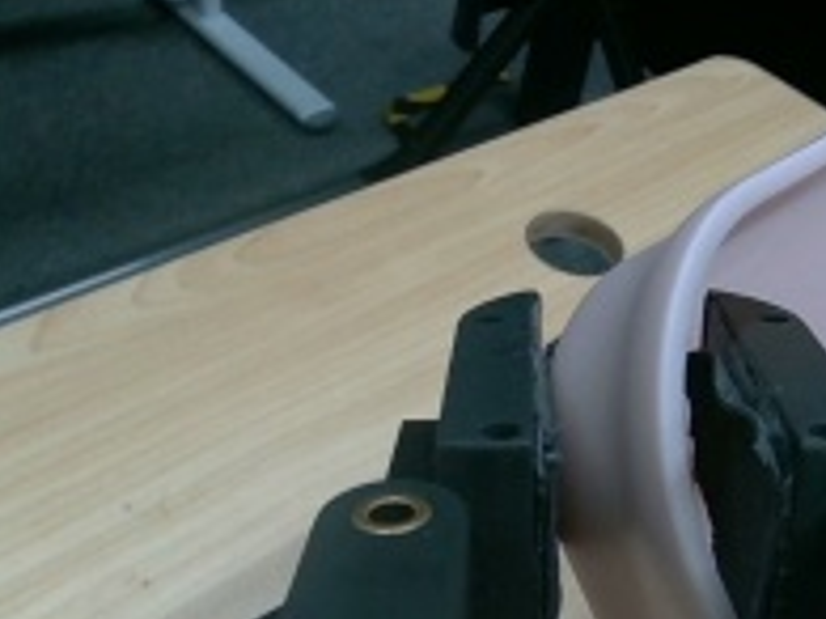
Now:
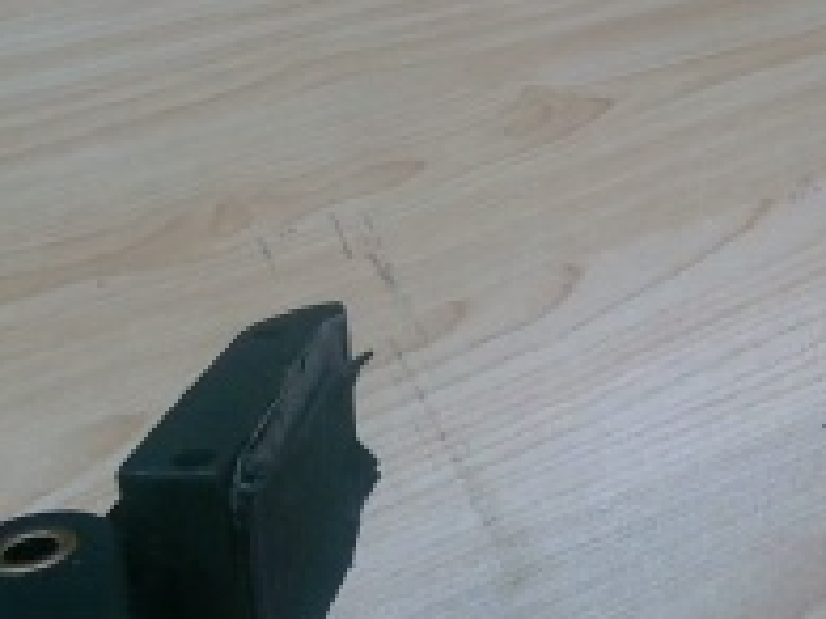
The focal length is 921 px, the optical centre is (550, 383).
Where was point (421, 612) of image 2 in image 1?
out of view
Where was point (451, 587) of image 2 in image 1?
out of view
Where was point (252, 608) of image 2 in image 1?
on the gripper
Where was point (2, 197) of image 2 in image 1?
out of view
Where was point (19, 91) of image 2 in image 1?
out of view
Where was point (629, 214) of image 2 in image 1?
out of view
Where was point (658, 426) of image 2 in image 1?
out of view
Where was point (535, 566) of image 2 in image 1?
out of view
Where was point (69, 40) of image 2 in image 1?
out of view
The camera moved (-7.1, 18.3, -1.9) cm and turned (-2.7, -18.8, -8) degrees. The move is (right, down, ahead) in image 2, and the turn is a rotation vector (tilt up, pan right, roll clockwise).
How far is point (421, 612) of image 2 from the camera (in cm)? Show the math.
In image 1: out of view, so can't triangulate
Estimated depth ≈ 18.8 cm
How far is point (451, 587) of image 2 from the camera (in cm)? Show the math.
In image 1: out of view, so can't triangulate
Estimated depth ≈ 19.2 cm
